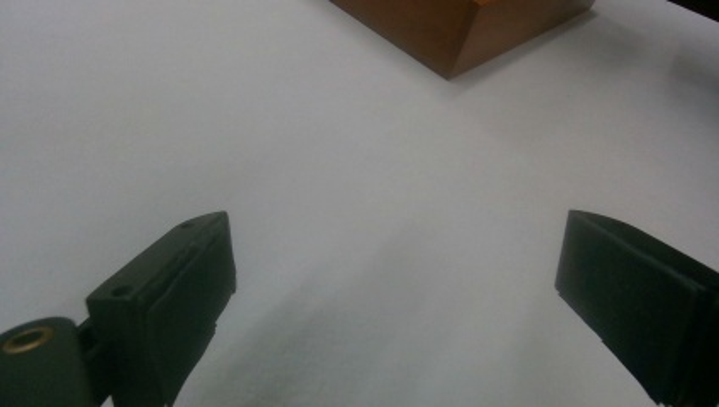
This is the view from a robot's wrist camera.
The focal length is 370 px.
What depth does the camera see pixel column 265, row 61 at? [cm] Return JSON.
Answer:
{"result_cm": 22.2}
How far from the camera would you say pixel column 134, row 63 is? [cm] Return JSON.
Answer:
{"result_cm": 19.9}
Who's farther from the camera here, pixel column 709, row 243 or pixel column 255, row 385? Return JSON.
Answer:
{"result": "pixel column 709, row 243"}
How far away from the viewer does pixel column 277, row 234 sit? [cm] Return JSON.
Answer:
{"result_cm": 14.9}
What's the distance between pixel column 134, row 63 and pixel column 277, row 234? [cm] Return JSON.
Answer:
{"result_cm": 13.6}
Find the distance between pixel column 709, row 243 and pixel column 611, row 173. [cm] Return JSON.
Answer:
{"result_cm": 5.8}
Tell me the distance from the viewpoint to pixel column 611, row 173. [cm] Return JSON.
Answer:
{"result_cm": 21.5}
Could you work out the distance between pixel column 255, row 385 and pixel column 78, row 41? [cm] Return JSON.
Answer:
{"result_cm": 21.1}
